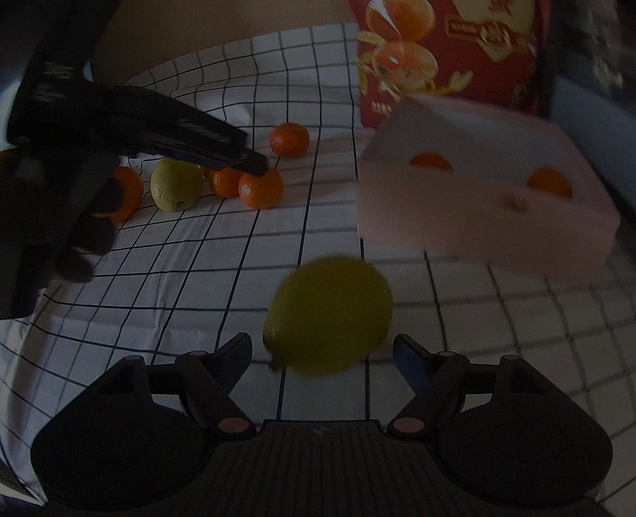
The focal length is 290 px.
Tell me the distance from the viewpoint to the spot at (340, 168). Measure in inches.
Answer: 12.6 in
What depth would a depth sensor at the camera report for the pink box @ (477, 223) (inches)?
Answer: 7.0 in
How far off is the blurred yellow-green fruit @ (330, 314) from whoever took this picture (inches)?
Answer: 4.6 in
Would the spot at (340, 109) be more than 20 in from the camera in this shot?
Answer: No
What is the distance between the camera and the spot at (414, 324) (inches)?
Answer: 7.0 in
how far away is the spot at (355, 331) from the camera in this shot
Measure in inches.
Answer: 4.7 in
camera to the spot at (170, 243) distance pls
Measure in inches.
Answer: 10.6 in
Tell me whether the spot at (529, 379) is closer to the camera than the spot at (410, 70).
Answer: Yes
